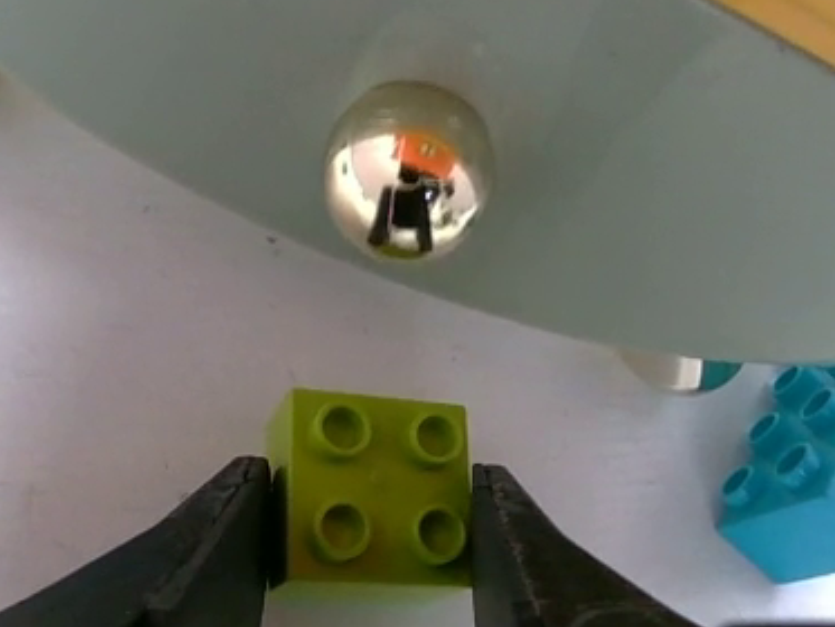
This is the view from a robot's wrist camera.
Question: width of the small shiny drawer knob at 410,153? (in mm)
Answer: I'd put it at 22 mm.

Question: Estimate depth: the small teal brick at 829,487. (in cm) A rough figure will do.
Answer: It's about 16 cm away.

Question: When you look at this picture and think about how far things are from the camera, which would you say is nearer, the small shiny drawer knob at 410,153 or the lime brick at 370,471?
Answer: Looks like the small shiny drawer knob.

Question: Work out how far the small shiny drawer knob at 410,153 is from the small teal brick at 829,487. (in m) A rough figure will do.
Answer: Approximately 0.11 m.

